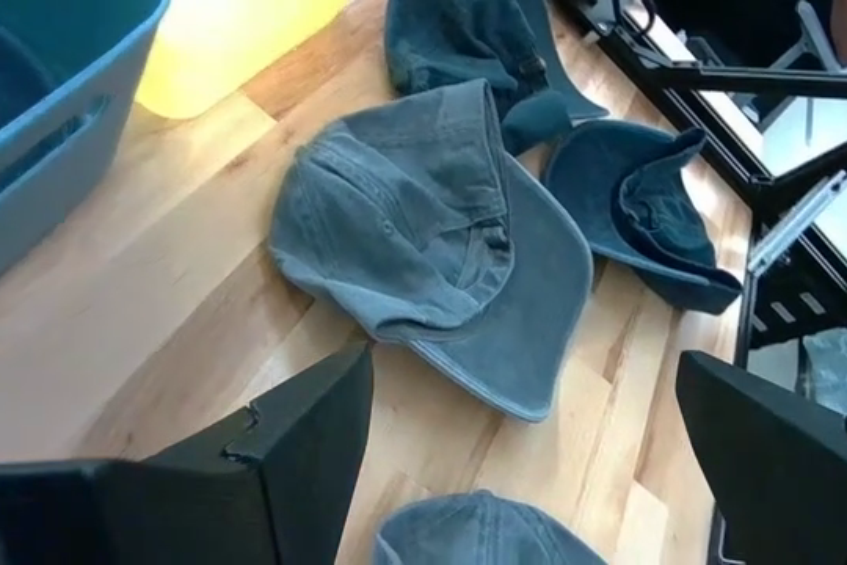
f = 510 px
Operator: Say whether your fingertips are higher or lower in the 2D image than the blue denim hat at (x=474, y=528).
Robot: higher
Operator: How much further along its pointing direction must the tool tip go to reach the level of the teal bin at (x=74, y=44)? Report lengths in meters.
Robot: 0.171m
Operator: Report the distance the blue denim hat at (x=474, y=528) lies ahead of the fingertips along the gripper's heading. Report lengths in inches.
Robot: 5.2in
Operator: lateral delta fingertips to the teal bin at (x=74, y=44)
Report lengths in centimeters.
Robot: 21.7cm left
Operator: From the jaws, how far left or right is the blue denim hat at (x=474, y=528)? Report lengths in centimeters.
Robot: 2.6cm left
